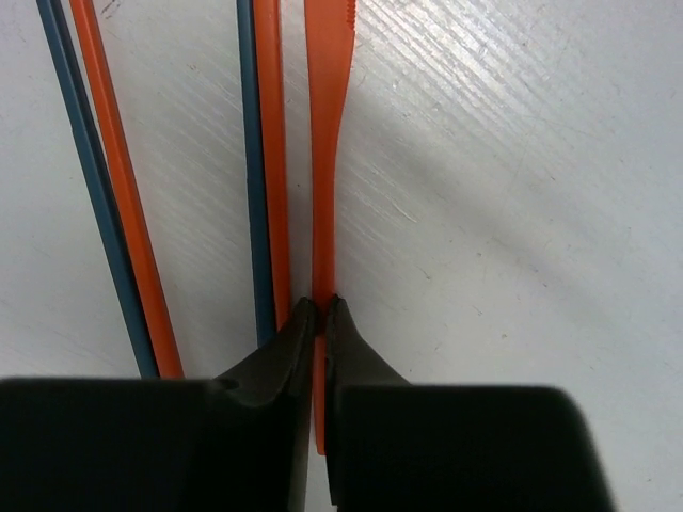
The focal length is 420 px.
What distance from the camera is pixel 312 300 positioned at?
144 millimetres

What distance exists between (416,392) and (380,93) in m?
0.108

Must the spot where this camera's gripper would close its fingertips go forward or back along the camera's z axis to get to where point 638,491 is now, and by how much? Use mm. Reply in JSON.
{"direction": "forward", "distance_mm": 36}

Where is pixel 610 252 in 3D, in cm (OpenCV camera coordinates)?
(9.2, -0.3, 14.1)

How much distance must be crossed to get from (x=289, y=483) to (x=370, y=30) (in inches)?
4.47

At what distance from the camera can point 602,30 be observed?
0.116 m

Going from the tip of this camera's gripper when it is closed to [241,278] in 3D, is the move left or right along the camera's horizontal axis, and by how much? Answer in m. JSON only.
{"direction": "left", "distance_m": 0.029}

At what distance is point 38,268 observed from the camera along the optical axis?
0.476ft

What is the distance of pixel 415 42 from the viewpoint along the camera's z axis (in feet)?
0.385

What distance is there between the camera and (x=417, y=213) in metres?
0.137

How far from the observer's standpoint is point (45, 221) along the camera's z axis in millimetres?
138

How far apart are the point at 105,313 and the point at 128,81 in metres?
0.081

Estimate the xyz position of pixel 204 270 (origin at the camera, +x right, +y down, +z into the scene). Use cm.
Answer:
(-4.8, 0.3, 14.5)

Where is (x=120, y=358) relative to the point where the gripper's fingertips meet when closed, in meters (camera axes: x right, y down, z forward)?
(-0.079, 0.021, 0.010)

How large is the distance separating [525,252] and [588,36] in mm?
66

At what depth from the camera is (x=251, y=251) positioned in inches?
5.58

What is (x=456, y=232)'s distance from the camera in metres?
0.139

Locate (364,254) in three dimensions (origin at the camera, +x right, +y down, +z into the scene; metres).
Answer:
(0.008, -0.003, 0.142)

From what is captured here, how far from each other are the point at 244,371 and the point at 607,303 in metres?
0.132

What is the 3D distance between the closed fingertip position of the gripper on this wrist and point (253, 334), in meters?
0.029

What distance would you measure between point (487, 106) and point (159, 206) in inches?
4.23

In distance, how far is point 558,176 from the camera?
5.18 inches
